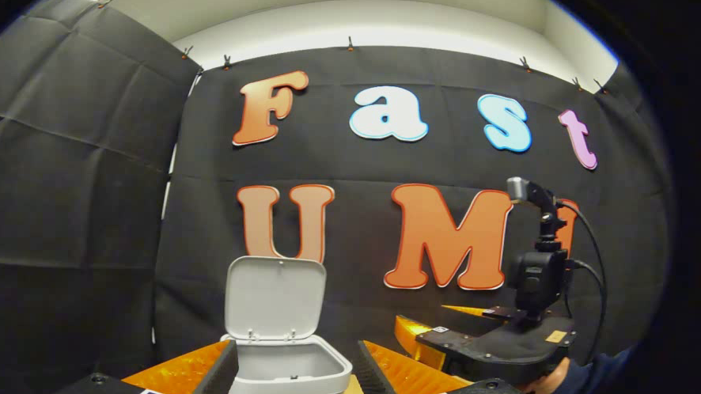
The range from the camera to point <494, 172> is 0.742 m.
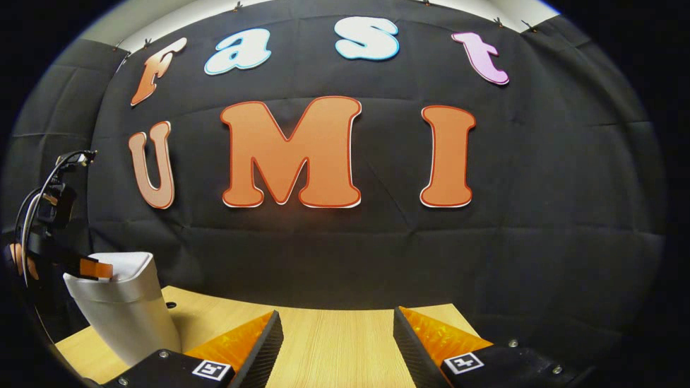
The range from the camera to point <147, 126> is 0.507 m.
